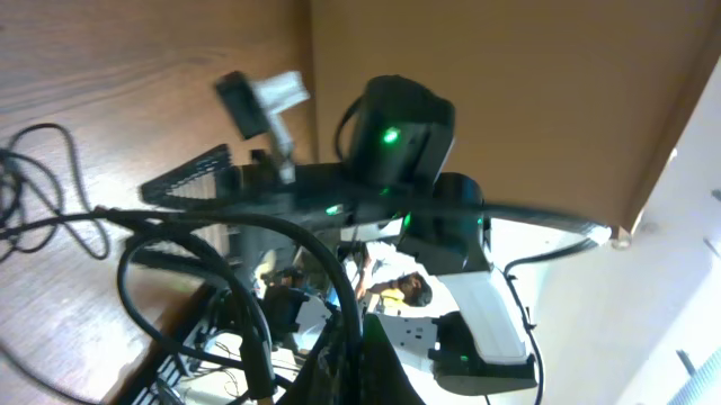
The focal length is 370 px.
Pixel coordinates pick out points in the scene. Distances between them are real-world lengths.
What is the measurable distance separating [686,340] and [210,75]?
3.580 metres

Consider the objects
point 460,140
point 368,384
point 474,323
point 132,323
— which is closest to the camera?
point 368,384

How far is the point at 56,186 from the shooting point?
1.069 ft

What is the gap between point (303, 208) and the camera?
0.274 metres

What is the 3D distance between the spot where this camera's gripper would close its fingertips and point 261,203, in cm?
17.0

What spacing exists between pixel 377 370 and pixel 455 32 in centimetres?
84.4

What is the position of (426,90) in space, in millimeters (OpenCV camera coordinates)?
(50, -87, 282)

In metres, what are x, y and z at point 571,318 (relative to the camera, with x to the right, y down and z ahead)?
(1.745, 0.961, 3.010)

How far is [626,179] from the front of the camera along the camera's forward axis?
2.617ft

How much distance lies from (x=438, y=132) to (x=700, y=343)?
332.7 cm

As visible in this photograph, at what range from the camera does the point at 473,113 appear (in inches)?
33.58

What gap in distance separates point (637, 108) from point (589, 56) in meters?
0.143

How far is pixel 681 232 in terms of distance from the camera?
7.981ft

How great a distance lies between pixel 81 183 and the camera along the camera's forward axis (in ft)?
1.142

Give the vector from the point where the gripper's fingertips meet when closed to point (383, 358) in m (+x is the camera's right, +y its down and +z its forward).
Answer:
(0.005, -0.004, -0.026)

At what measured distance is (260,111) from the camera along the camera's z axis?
0.244 meters

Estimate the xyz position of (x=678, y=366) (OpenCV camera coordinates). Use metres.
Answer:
(2.235, 1.149, 2.552)

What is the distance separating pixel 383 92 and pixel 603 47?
0.676 meters

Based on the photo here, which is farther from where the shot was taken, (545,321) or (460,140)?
(545,321)

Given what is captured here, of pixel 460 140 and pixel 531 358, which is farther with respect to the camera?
pixel 460 140

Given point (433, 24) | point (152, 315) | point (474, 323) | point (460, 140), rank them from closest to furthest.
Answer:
point (474, 323) < point (152, 315) < point (433, 24) < point (460, 140)

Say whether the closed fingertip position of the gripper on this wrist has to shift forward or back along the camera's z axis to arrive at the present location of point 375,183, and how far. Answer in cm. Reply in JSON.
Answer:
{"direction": "forward", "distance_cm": 19.9}

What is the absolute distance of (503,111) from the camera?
32.77 inches

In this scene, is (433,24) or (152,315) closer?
(152,315)

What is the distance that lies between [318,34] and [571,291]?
291.8cm

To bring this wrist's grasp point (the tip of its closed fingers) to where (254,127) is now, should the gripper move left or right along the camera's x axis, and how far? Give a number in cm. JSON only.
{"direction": "left", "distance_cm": 7.2}

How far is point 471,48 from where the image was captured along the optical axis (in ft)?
2.590
